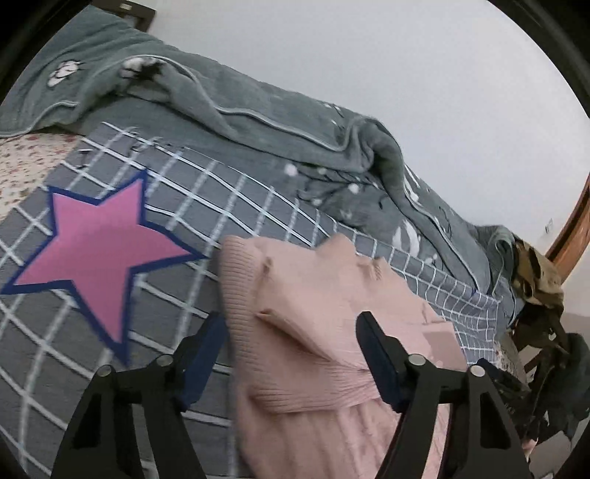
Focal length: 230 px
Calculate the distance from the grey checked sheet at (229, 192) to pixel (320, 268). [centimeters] 14.0 cm.
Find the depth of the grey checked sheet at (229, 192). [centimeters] 24.7 cm.
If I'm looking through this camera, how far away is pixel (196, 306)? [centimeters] 15.8 cm.
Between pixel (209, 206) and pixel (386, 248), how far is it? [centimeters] 31.2 cm.
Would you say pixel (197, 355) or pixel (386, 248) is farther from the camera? Pixel (386, 248).
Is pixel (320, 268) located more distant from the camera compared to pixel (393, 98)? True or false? False.
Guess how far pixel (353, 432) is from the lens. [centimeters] 12.7 cm.
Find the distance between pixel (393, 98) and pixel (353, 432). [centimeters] 83.5 cm.
